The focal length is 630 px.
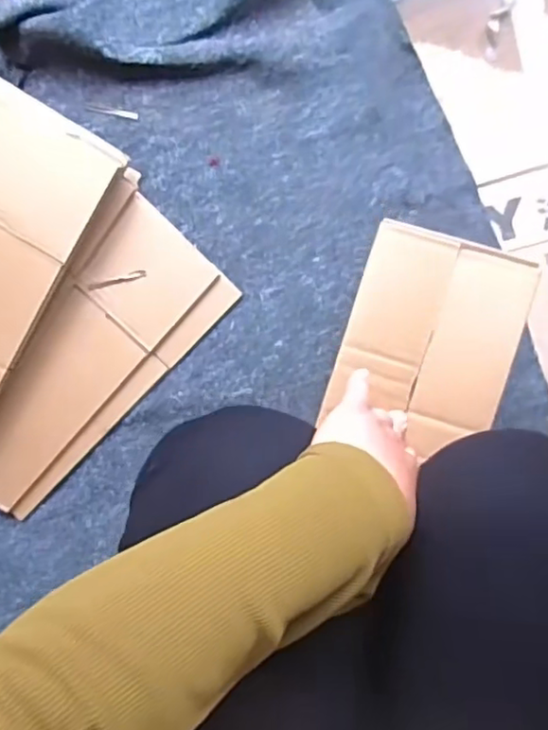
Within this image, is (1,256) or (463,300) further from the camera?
(1,256)

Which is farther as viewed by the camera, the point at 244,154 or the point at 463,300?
the point at 244,154

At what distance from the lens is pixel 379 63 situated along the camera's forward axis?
758mm

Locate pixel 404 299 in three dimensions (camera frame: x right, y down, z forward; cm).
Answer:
(10.3, -5.0, 51.0)

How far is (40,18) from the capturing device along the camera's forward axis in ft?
2.389

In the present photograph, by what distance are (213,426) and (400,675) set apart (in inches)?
7.75

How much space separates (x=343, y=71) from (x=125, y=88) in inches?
10.24

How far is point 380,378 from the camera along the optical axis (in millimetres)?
508

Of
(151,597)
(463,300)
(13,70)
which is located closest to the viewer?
(151,597)

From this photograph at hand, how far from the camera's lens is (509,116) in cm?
75.9

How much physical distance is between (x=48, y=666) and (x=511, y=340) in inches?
15.64

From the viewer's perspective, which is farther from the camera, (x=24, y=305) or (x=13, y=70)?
(x=13, y=70)

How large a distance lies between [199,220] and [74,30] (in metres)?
0.250

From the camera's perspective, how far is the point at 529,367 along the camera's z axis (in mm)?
727

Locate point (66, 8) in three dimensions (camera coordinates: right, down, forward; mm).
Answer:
(-239, -403, 740)

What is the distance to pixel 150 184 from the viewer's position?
766 mm

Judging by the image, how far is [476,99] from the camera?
761mm

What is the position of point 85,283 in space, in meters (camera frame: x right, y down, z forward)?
(-0.223, -0.093, 0.741)

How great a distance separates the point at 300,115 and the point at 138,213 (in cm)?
22.3

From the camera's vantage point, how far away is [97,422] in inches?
29.78

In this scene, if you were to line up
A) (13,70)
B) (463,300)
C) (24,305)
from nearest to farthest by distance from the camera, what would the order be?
1. (463,300)
2. (24,305)
3. (13,70)

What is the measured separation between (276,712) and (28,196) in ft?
1.920

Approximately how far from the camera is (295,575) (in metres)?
0.297
